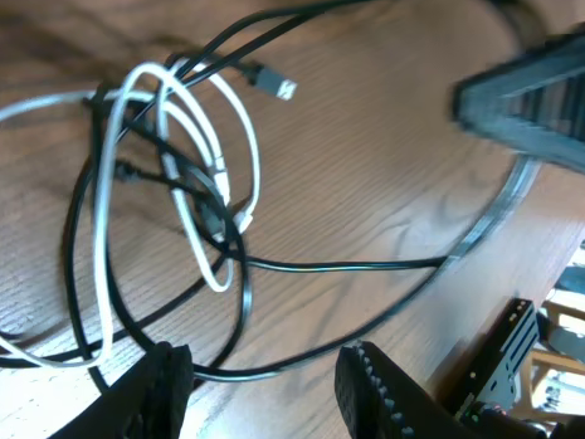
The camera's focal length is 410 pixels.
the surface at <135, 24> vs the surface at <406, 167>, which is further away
surface at <406, 167>
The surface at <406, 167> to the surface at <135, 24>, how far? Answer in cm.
26.7
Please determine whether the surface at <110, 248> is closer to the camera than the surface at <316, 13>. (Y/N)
Y
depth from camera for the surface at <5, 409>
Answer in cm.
18.8
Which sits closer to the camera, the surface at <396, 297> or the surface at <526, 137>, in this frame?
surface at <526, 137>
